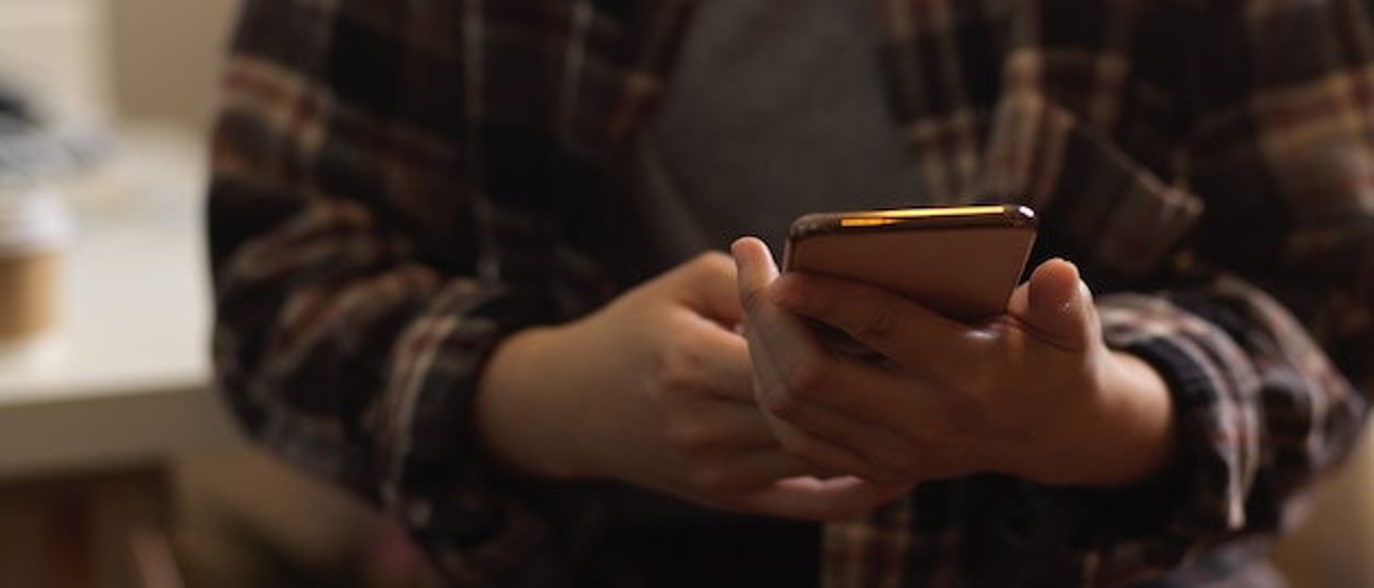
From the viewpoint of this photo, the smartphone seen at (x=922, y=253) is 0.979 m away.
